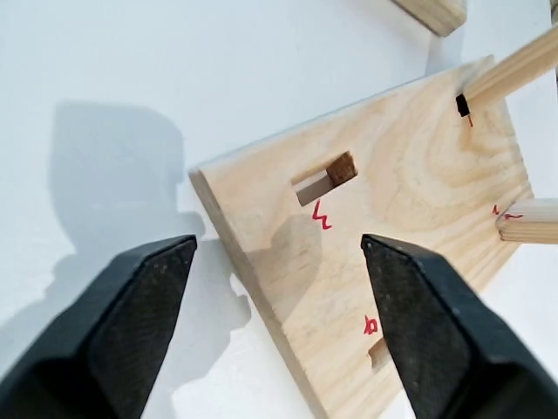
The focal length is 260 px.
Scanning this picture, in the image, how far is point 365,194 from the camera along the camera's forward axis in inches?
5.46

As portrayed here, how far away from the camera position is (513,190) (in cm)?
20.5

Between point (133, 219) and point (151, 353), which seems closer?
point (151, 353)

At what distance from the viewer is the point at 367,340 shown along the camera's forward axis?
0.14 metres

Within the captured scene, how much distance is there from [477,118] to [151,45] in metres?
0.21

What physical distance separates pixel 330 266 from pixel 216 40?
12.2 centimetres

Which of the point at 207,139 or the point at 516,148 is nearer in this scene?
the point at 207,139

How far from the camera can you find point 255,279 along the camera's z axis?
0.12 m

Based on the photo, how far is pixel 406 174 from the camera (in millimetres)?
153

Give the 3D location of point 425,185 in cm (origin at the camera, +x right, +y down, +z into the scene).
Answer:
(8.8, -2.4, 15.9)

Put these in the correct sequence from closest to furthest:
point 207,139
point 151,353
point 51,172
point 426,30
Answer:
point 151,353 < point 51,172 < point 207,139 < point 426,30

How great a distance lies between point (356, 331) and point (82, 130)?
0.15 metres

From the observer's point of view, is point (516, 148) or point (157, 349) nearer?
point (157, 349)

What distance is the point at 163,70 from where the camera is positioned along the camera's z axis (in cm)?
11.8

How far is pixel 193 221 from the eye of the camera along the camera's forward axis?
0.12 m

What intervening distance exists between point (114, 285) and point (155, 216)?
60mm

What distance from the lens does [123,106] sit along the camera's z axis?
0.11 m

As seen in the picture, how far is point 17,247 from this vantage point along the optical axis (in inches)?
3.85

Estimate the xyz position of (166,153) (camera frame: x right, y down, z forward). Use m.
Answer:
(-0.050, -0.032, 0.119)

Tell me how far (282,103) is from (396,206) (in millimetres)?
84

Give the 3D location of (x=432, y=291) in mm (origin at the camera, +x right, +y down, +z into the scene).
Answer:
(35, 15, 60)

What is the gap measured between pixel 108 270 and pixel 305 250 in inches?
3.11

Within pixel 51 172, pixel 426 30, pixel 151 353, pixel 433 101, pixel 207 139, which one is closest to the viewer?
pixel 151 353
